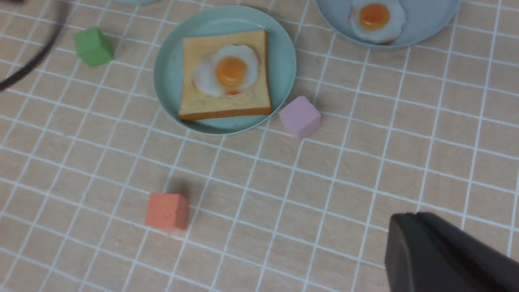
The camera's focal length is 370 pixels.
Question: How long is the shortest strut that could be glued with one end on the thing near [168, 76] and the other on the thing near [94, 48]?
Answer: Around 7 centimetres

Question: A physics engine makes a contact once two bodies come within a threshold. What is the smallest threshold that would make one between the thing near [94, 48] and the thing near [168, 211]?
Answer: Around 21 centimetres

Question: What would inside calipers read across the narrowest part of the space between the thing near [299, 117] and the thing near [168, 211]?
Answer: Around 14 centimetres

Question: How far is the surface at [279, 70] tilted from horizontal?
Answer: Around 14°

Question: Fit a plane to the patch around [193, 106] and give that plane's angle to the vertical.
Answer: Around 89°

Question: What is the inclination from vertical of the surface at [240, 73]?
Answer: Around 83°

